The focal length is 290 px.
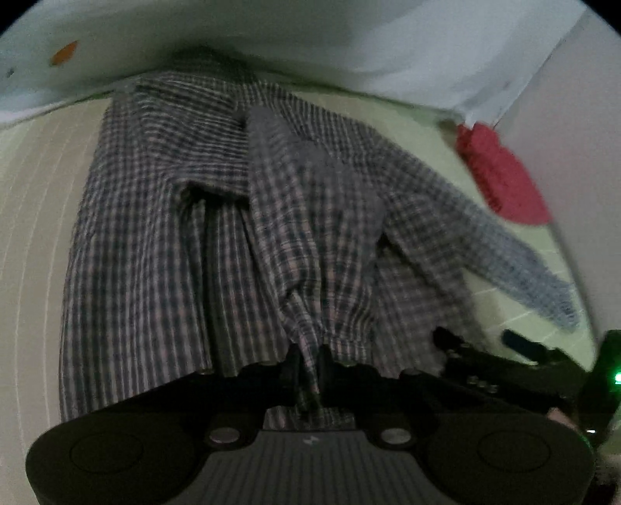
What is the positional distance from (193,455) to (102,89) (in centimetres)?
51.9

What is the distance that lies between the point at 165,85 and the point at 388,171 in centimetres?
32.1

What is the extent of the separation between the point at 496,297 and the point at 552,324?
146mm

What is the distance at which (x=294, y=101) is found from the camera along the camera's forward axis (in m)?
0.358

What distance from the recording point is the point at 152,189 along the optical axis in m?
0.219

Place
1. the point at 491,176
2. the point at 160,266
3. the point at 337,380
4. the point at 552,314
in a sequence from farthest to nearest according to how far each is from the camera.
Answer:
1. the point at 491,176
2. the point at 552,314
3. the point at 160,266
4. the point at 337,380

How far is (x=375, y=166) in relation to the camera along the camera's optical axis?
1.094ft

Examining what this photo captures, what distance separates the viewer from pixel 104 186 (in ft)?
0.684

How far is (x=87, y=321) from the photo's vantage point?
0.168m

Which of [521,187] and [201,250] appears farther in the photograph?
[521,187]

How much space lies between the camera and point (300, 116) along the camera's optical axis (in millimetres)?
341

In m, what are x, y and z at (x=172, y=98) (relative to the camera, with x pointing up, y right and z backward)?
(0.235, -0.182, -0.285)

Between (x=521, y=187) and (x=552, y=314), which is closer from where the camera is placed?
(x=552, y=314)

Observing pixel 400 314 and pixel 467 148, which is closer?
pixel 400 314

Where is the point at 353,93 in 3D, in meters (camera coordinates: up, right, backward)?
(0.324, 0.069, -0.424)

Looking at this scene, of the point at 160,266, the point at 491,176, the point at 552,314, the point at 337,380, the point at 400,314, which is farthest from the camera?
the point at 491,176

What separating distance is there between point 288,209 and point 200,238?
0.074 meters

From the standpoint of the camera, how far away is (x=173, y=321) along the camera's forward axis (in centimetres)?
17.1

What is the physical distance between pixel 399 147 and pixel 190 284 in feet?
1.119

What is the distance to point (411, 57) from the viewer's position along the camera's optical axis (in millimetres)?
401

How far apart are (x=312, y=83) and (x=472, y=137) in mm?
302

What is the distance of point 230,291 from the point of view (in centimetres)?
20.2

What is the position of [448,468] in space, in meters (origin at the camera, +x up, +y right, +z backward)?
(-0.038, 0.028, -0.045)
